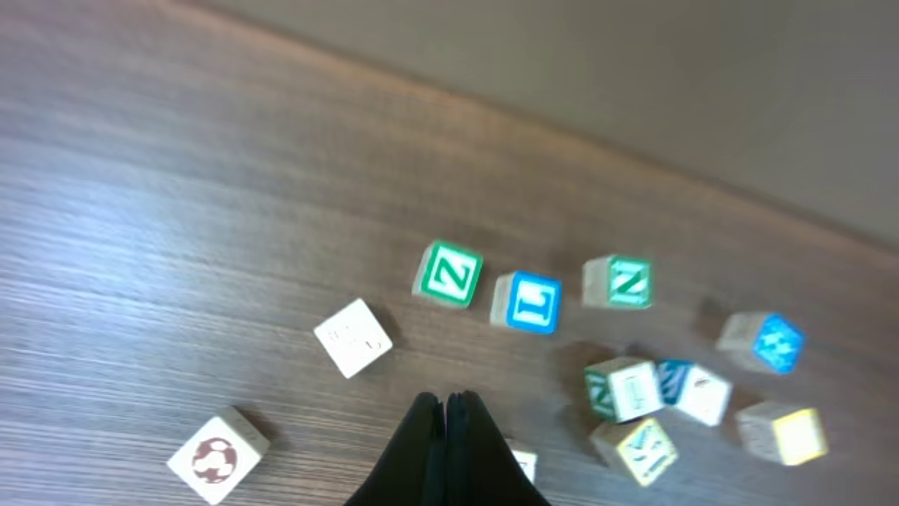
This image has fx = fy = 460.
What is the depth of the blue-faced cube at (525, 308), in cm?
26.8
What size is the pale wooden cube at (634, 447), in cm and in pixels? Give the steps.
Physical size ≈ 4.1 cm
Endpoints: (610, 466), (661, 427)
Size in the image = √((661 - 610)² + (466 - 427)²) = 64 px
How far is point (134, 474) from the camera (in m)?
0.236
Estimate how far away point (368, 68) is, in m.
0.298
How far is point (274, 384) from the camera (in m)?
0.257
